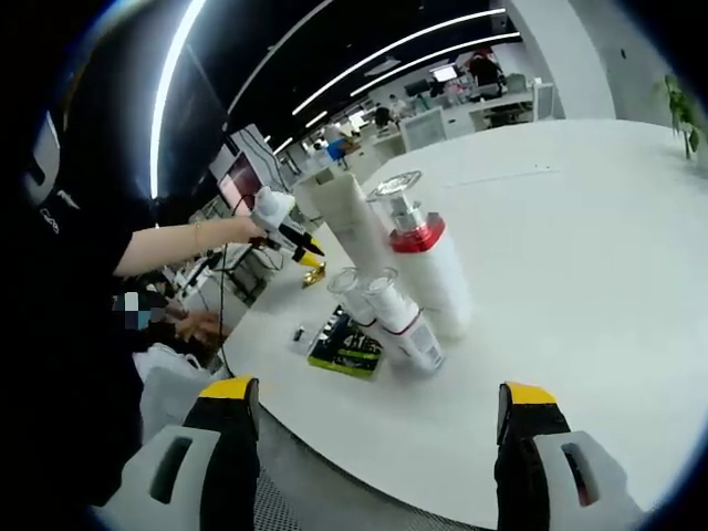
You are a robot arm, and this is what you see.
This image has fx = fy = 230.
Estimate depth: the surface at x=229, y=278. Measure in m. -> roughly 1.623 m
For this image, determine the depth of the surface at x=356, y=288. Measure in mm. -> roughly 175 mm
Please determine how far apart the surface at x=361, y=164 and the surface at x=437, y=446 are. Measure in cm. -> roughly 283.7 cm
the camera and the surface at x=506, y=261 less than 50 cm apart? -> yes
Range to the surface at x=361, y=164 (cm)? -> roughly 257.0 cm
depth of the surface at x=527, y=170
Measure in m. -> roughly 0.397 m
